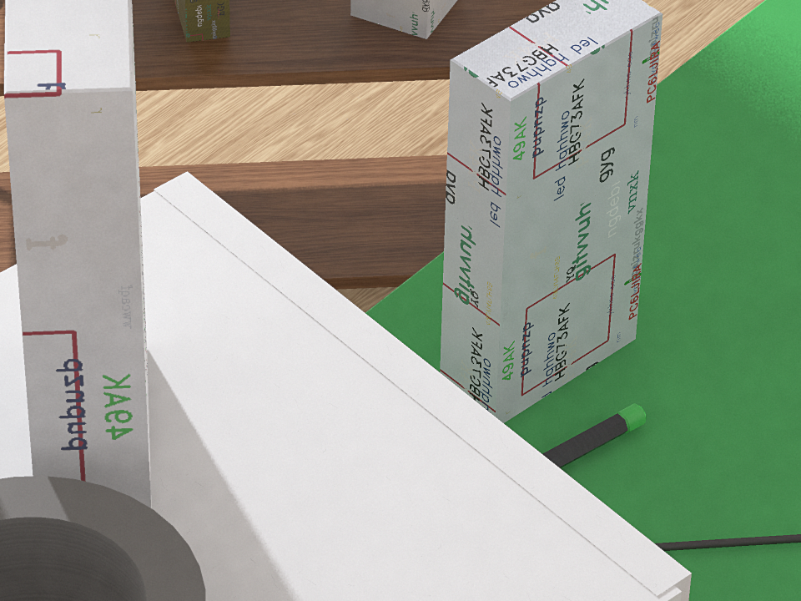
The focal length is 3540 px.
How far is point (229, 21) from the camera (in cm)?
283.2
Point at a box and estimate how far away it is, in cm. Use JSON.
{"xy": [79, 239], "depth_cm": 109.7}
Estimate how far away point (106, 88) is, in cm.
105.8
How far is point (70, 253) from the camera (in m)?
1.10
